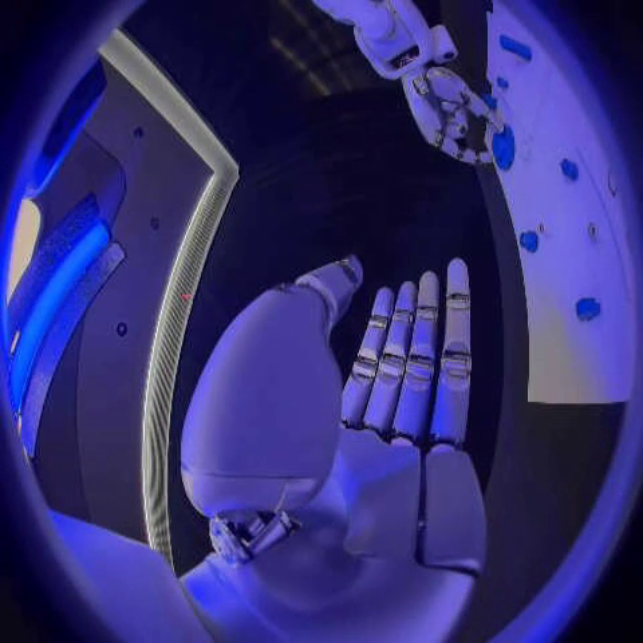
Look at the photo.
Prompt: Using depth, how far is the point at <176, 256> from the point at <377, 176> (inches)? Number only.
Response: 57.0

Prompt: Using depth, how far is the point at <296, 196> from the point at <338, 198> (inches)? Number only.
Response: 10.8

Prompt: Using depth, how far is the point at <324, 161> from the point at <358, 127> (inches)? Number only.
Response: 12.0

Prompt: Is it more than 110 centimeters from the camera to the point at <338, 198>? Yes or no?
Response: No.

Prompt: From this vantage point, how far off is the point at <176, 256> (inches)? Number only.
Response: 43.1

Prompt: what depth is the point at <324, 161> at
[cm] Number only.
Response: 89.5

